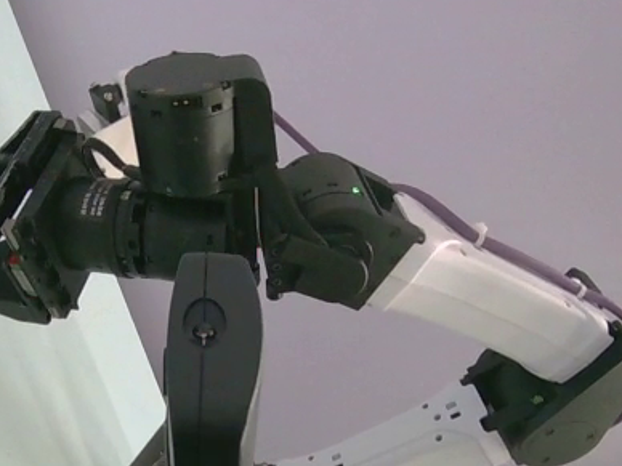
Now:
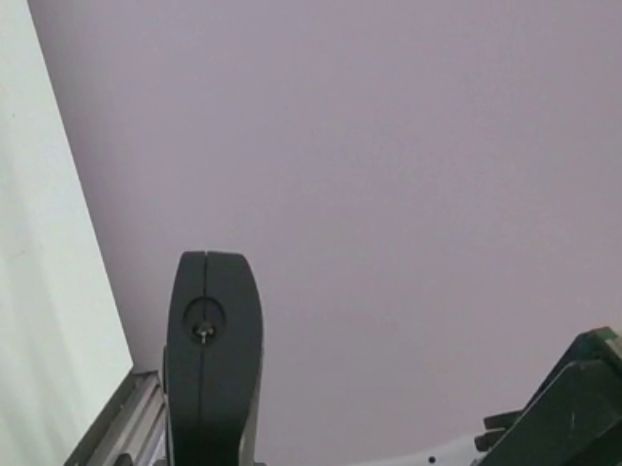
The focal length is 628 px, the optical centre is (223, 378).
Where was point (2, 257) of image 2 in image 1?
hidden
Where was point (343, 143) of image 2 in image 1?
hidden
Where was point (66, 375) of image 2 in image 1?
[106, 414]
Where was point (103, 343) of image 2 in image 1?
[138, 391]
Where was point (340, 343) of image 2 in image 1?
[362, 375]
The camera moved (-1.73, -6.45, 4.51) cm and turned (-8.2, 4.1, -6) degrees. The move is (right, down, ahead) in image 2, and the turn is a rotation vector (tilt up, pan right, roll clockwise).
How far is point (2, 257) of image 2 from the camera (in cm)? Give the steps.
Match in image 1: hidden, so can't triangulate
Depth ≈ 49.2 cm
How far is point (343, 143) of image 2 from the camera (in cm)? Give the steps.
Match in image 1: hidden, so can't triangulate
Depth ≈ 71.8 cm
